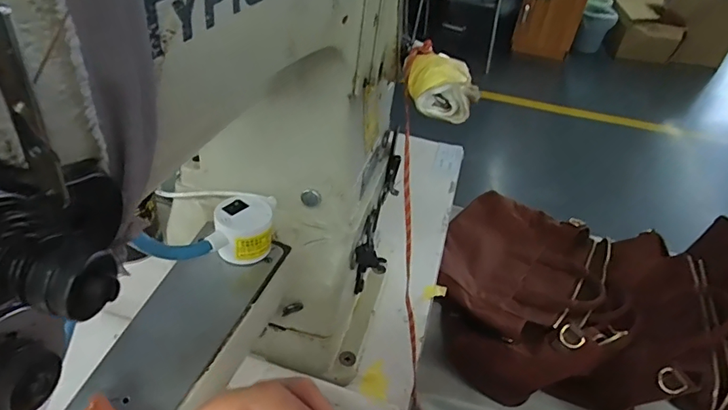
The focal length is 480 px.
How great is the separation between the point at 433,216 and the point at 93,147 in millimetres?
556

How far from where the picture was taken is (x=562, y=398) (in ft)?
2.19

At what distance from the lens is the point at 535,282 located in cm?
74.2

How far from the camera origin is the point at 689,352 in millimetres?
620

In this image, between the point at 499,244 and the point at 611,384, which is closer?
the point at 611,384

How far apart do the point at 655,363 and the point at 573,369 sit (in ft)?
0.34

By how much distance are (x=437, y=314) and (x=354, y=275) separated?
361 millimetres

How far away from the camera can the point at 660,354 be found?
2.051 feet

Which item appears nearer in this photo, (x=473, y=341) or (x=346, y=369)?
(x=346, y=369)

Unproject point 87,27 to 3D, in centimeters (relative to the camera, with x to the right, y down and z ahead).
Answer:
(-6.0, -3.8, 10.4)

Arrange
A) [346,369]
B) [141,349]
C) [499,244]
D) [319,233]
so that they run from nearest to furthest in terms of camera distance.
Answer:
[141,349] → [319,233] → [346,369] → [499,244]

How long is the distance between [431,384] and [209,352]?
1.555ft

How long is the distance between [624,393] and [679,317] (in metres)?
0.15

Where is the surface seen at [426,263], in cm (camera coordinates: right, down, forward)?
(7.6, 7.2, 58.8)

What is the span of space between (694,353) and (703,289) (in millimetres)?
106

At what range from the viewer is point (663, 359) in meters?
0.62

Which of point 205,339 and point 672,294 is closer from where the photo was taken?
point 205,339

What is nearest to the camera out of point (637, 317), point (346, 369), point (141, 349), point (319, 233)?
point (141, 349)

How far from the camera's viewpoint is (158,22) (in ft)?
0.42

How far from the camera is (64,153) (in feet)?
0.36

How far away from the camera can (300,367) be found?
0.43m

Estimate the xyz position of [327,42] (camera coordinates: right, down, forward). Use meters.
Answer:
(-0.020, -0.085, 0.254)

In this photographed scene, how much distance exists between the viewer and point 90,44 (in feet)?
0.35
